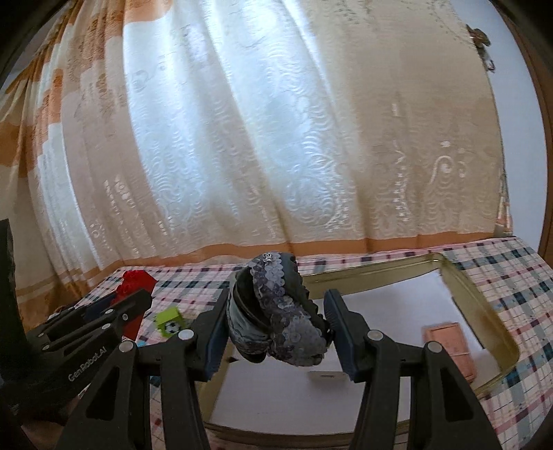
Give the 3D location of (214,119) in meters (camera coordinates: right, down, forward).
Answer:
(-0.111, -0.205, 0.315)

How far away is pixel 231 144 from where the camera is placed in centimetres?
32.9

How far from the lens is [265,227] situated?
0.407 meters

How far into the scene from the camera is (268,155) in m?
0.343

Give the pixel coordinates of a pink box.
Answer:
(447, 346)

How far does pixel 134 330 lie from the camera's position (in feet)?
0.443

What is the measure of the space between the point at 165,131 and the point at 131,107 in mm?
116

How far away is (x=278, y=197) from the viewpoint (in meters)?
0.378

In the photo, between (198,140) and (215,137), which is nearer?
(215,137)

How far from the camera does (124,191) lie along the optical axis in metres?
0.460

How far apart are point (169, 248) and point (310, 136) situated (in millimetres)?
420

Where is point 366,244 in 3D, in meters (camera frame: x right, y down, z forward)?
(0.164, 0.011, 0.374)

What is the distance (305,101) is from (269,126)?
7.4cm

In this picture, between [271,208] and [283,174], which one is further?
[271,208]

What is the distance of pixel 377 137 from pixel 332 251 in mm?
221

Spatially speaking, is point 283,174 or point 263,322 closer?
point 263,322

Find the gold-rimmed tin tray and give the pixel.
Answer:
[480,305]

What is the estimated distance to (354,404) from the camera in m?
0.138

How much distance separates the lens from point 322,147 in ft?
0.991
